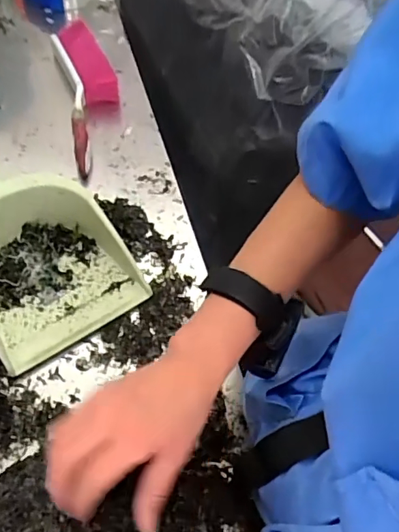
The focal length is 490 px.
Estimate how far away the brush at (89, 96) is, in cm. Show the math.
Edges: (57, 31), (87, 183)
Actual size parallel to the image plane ≈ 25.6 cm
Apparent size = √((87 − 57)² + (183 − 31)²) = 155 px
Distance = focal length × actual size ÷ apparent size = 490 × 25.6 ÷ 155 = 80.9 cm
